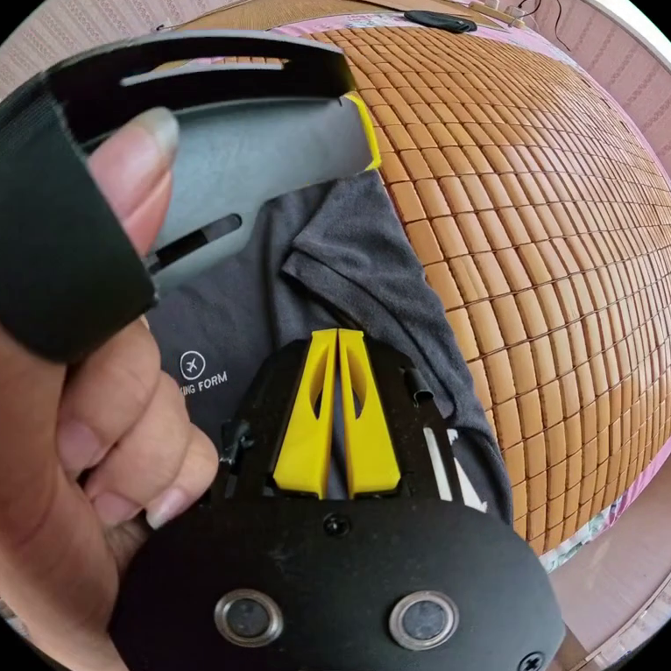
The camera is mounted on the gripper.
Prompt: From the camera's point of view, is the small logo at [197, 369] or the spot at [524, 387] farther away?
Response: the small logo at [197, 369]

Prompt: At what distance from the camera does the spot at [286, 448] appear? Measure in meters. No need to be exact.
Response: 0.07 m

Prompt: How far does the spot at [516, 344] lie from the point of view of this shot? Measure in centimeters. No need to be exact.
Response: 17 cm

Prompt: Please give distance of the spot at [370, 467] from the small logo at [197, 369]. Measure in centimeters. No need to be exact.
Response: 19 cm

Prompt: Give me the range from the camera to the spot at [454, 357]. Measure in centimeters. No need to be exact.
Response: 17 cm

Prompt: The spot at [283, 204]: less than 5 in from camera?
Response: nope

